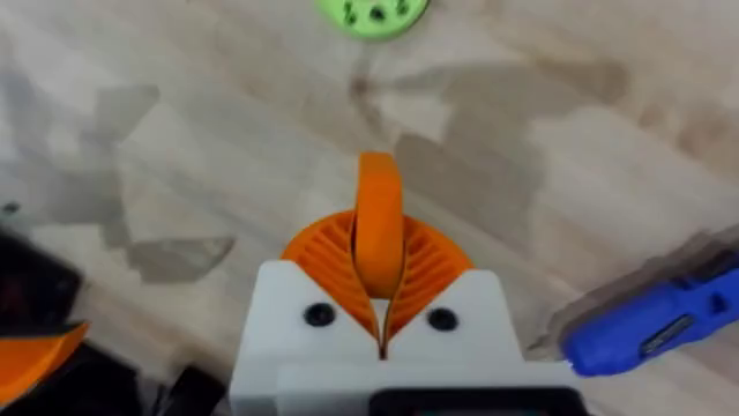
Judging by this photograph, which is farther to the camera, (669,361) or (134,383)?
(134,383)

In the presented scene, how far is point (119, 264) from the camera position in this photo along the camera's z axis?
0.402 meters

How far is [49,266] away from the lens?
396 millimetres

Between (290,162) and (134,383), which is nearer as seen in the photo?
(290,162)

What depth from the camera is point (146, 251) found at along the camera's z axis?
0.395 metres

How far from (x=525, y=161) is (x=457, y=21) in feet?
0.399

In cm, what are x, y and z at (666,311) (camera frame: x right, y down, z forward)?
(22.3, 8.4, 32.2)

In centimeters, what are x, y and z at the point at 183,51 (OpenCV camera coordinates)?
(-15.5, -12.2, 34.1)

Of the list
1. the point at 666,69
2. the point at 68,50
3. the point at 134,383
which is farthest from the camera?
the point at 134,383

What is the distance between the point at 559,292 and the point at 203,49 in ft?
1.188

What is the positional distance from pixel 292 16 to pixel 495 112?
6.91 inches

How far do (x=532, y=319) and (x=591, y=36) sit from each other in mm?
238

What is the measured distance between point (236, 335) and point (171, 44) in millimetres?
269

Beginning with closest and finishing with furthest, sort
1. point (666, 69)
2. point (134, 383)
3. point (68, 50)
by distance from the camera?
point (666, 69), point (68, 50), point (134, 383)

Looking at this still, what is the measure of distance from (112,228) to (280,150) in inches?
7.10

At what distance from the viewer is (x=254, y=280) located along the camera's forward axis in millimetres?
392

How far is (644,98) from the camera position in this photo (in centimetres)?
32.2

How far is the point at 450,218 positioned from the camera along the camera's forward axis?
14.14 inches

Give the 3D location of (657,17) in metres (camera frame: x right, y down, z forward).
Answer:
(0.207, -0.135, 0.307)

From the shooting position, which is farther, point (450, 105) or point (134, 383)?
point (134, 383)

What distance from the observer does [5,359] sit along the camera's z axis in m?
0.220

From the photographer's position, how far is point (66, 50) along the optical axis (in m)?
0.349

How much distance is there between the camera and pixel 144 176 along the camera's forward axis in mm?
374
